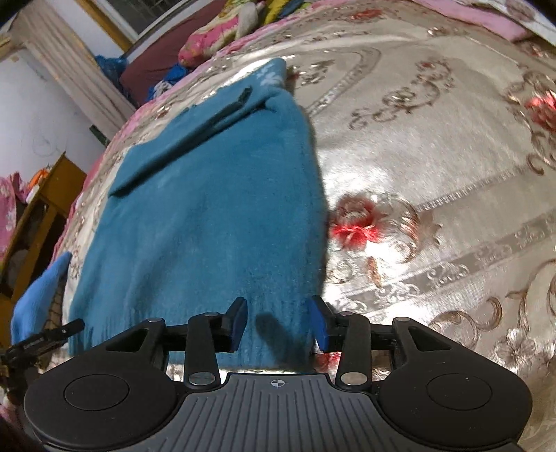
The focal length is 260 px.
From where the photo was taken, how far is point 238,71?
1.740 feet

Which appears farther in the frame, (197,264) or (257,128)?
(257,128)

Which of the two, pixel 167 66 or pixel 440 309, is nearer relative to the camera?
pixel 440 309

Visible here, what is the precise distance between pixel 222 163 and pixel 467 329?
283 mm

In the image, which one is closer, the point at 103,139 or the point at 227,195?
the point at 227,195

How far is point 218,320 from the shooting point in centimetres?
9.3

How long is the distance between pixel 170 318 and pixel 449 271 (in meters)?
0.221

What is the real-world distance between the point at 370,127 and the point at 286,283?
0.166m

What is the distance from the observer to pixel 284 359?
139 mm

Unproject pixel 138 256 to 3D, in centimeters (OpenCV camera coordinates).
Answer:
(-16.6, 1.7, 27.8)

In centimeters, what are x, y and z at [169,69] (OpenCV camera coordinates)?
(-91.1, -144.2, 169.9)

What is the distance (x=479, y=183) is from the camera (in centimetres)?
14.9

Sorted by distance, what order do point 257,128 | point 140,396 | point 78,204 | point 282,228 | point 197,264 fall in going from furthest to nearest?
point 78,204 → point 257,128 → point 197,264 → point 282,228 → point 140,396

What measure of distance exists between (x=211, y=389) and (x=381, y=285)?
0.131m

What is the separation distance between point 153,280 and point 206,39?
173.8cm

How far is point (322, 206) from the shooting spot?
202 mm

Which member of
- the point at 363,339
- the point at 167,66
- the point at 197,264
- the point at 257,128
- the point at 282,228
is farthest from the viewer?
the point at 167,66

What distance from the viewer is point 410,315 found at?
13.8cm

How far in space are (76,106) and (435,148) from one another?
292.0 centimetres

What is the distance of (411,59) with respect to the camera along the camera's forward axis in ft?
0.855

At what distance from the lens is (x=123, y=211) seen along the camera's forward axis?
37.9 cm

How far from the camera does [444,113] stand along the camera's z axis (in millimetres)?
189

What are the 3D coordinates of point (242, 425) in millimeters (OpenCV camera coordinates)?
(-7, 37, 43)
